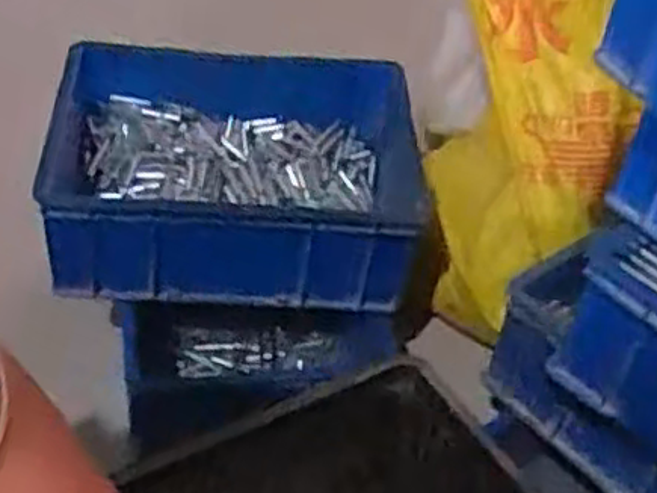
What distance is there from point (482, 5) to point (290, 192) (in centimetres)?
31.5

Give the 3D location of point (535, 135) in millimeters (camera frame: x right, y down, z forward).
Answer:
(227, -122, 1070)

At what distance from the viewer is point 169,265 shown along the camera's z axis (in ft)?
3.423

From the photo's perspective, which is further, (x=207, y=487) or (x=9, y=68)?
(x=9, y=68)

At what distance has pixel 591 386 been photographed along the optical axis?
32.72 inches

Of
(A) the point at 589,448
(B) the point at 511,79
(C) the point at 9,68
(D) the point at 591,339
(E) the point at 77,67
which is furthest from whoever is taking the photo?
(C) the point at 9,68

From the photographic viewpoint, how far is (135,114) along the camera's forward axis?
1.201 metres

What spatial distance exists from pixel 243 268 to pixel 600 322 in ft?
1.349

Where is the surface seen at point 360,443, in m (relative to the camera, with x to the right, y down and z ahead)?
(0.027, 0.173, 0.829)

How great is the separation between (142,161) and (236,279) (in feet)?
0.728

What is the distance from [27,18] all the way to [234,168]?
104.4 centimetres

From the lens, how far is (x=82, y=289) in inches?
41.98

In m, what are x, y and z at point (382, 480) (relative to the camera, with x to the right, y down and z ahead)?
(0.046, 0.200, 0.809)

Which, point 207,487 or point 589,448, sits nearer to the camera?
point 207,487

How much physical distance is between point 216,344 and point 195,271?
19.8cm

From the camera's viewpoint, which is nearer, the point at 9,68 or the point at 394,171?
the point at 394,171

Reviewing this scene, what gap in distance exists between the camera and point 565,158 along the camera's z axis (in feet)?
3.472

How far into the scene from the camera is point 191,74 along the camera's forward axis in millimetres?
1196

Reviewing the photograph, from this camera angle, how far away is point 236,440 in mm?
817

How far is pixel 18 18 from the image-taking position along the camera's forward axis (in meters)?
1.998

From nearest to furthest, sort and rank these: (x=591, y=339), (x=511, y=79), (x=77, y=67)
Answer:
(x=591, y=339)
(x=511, y=79)
(x=77, y=67)

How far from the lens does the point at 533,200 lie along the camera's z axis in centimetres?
109.5
